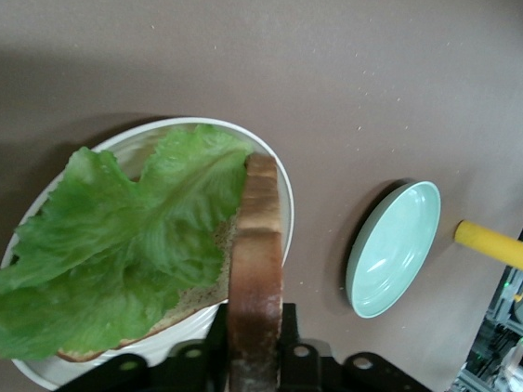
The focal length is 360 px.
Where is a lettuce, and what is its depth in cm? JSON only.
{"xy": [118, 248], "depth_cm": 19.6}
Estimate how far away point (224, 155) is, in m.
0.238
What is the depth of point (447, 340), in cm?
103.1
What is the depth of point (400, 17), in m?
0.356
